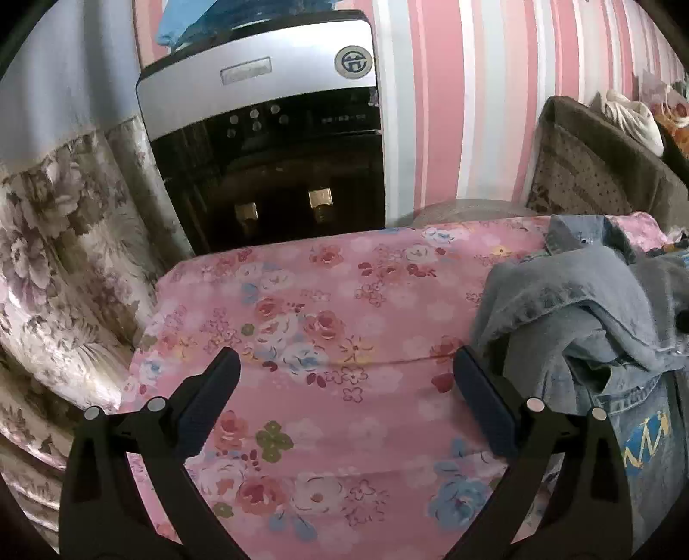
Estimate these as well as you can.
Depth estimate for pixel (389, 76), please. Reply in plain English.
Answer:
Measured from the camera, pixel (389, 76) is 523 mm away.
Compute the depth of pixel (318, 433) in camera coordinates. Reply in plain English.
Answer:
Pixel (318, 433) lies at roughly 159 mm from the camera.
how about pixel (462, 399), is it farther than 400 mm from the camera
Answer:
no
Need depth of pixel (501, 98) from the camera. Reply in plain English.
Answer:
Pixel (501, 98) appears at a camera distance of 550 mm.
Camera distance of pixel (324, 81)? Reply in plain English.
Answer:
The camera is separated from pixel (324, 81) by 282 mm.
